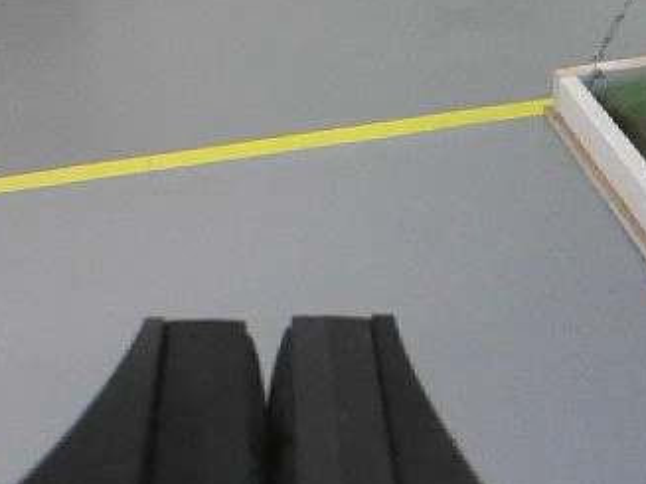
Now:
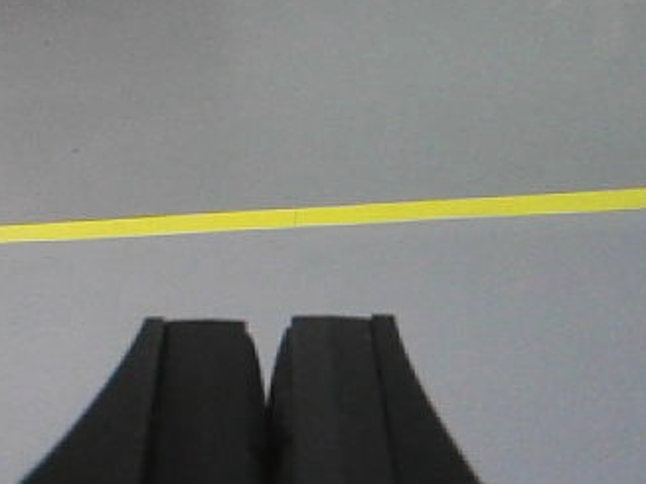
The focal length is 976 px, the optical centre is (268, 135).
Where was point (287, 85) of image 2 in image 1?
[138, 58]
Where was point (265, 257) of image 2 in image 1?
[124, 197]
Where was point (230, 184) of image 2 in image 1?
[90, 142]
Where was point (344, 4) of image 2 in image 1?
out of view
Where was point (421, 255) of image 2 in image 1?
[259, 182]
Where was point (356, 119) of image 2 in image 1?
[201, 80]
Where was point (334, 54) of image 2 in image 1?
[180, 28]
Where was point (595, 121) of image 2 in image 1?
[404, 65]
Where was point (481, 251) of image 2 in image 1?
[309, 174]
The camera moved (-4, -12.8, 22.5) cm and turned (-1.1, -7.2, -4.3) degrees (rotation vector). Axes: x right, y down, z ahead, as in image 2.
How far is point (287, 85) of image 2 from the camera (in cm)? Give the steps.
Same point in image 1: (138, 58)
Lens distortion: small
Without the rotation = (138, 58) rotated by (1.1, 7.2, 4.3) degrees = (268, 35)
Shift in y = 35 - 85 = -50 px
Pixels from centre = 35 - 135 = -100 px
Depth = (focal length × move down - pixels from centre × move ahead) / shift = (976 × (-12.8) - (-100) × 22.5) / (-50) = (-12492.8 - (-2250)) / (-50) = -10242.8 / (-50) = 204.9 cm
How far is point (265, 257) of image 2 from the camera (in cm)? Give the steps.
Same point in image 1: (124, 197)
Lens distortion: small
Without the rotation = (124, 197) rotated by (1.1, 7.2, 4.3) degrees = (244, 171)
Shift in y = 171 - 257 = -86 px
Pixels from centre = 171 - 135 = 36 px
Depth = (focal length × move down - pixels from centre × move ahead) / shift = (976 × (-12.8) - 36 × 22.5) / (-86) = (-12492.8 - 810) / (-86) = -13302.8 / (-86) = 154.7 cm
